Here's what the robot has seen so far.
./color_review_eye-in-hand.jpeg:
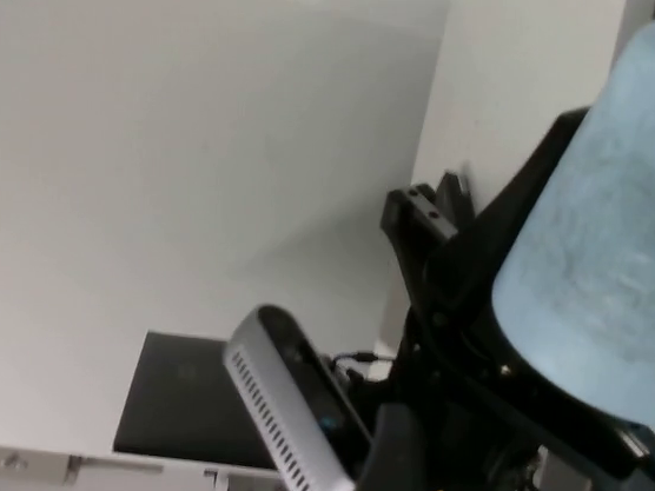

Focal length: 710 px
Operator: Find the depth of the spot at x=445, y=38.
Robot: Around 1.23 metres
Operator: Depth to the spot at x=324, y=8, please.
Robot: Around 1.33 metres
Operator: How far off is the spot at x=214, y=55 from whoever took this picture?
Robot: Around 1.33 metres
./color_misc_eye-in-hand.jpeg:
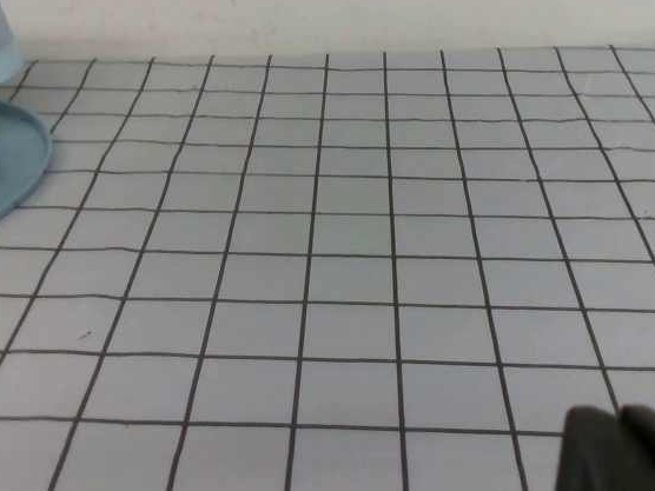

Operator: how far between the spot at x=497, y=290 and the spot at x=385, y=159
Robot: Around 0.12 metres
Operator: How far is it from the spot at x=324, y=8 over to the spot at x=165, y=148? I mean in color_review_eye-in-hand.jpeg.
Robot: Around 0.39 metres
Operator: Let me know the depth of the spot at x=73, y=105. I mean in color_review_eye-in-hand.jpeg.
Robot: Around 1.31 metres
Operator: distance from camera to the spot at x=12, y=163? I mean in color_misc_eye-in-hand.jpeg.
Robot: Around 0.39 metres
